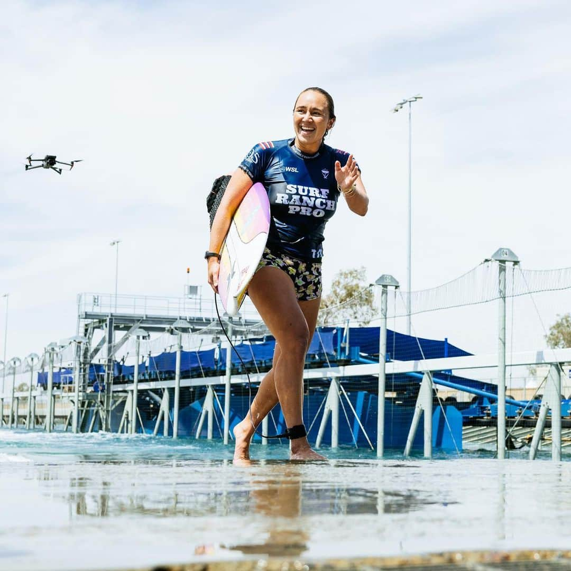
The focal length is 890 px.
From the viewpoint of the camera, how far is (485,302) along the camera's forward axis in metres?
13.2

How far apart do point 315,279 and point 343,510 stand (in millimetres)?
3043

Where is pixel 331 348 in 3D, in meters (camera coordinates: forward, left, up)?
(19.34, -0.99, -1.36)

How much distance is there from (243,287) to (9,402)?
68723 millimetres

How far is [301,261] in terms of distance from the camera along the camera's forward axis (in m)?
4.89

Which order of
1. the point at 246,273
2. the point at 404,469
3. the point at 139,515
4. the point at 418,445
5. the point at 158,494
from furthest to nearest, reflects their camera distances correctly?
the point at 418,445 → the point at 246,273 → the point at 404,469 → the point at 158,494 → the point at 139,515

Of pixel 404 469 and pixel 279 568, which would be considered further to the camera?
pixel 404 469

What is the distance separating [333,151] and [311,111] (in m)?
0.29

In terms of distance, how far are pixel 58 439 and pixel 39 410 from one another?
92.6 ft

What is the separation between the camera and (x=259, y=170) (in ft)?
16.2

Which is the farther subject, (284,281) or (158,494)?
(284,281)

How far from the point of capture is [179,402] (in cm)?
2942

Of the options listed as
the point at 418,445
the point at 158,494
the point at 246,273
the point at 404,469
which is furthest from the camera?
the point at 418,445

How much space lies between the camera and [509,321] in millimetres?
13023

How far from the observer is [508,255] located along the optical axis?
1283 cm

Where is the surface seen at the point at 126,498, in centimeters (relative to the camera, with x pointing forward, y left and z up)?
(221, 40, -53)

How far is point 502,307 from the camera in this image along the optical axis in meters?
12.9

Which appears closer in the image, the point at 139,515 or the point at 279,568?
the point at 279,568

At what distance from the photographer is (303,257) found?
16.0 feet

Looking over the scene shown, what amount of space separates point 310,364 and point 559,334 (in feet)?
23.5

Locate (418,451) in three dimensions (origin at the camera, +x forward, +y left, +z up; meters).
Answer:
(16.88, -2.52, -3.14)

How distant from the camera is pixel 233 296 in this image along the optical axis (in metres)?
4.66

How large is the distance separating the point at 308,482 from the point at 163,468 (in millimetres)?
962
